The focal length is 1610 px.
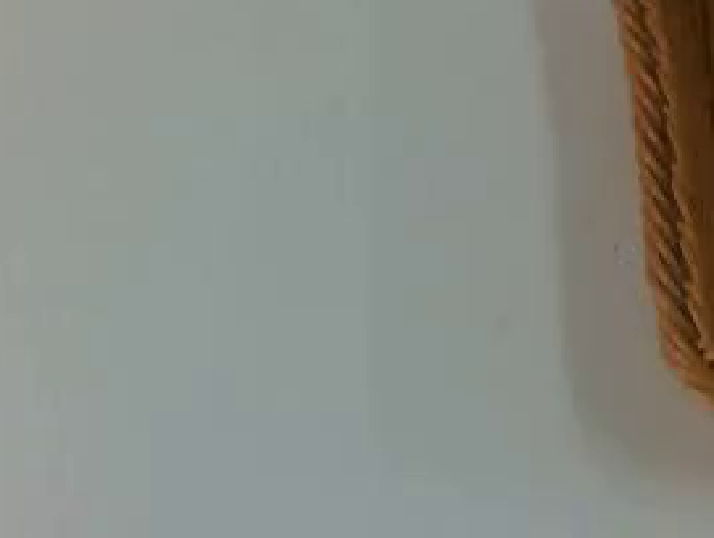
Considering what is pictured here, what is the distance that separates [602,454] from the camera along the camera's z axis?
0.484 metres

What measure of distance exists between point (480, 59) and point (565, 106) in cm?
4.2

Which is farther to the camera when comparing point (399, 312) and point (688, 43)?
point (688, 43)

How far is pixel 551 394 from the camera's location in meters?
0.501

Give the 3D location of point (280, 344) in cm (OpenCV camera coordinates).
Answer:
(-2.5, 2.4, 52.4)

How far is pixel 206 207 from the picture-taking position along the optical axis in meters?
0.572

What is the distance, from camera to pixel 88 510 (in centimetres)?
48.5

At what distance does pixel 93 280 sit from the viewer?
1.808ft

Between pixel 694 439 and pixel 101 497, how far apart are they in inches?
7.10

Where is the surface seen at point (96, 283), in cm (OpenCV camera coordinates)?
(-8.9, 0.5, 55.1)

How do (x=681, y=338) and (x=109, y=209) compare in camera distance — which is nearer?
(x=681, y=338)

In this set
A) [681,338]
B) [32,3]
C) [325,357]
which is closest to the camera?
[681,338]

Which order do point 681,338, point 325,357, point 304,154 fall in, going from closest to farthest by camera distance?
point 681,338
point 325,357
point 304,154

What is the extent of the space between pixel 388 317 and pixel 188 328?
0.066m

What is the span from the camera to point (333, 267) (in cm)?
54.7

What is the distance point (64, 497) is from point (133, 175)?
5.58 inches

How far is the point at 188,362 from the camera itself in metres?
0.522

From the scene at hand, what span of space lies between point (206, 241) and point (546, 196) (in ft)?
0.390

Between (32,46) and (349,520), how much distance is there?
0.868 ft

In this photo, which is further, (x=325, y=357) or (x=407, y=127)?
(x=407, y=127)

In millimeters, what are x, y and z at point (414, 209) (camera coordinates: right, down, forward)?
(20, -21, 562)

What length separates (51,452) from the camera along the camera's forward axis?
502 millimetres

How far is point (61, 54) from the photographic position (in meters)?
0.638
